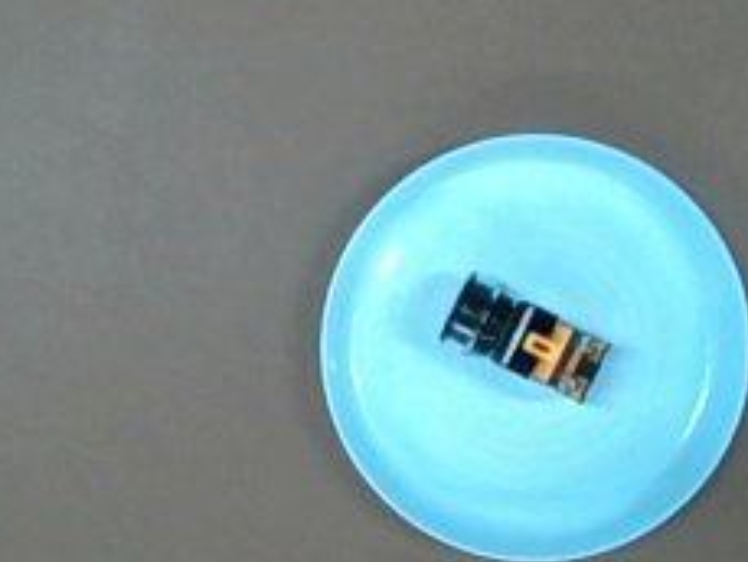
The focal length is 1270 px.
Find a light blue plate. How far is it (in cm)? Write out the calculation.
Position in the image: (524, 475)
Opposite edges: (535, 135), (535, 560)
Span in the image = 560 - 135 = 425 px
Real span ≈ 18.5 cm
Depth = focal length × real span / span in the image = 1270 × 18.5 / 425 = 55.3 cm
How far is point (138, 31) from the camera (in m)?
0.576
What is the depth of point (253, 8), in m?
0.573
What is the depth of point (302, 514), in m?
0.571
